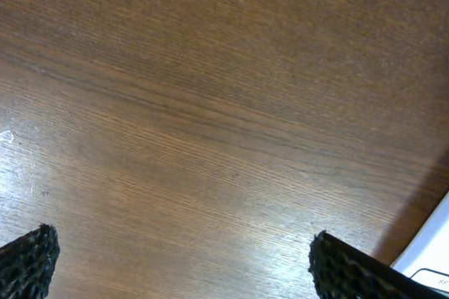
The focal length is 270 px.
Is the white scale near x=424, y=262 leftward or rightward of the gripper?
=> Right
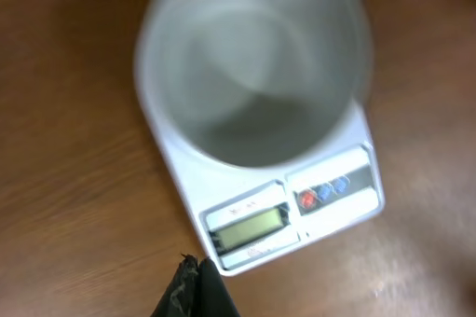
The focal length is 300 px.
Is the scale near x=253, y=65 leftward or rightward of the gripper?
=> Right
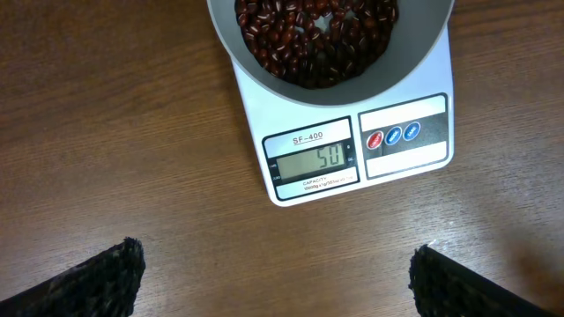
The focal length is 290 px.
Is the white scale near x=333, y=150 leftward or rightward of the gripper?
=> Right
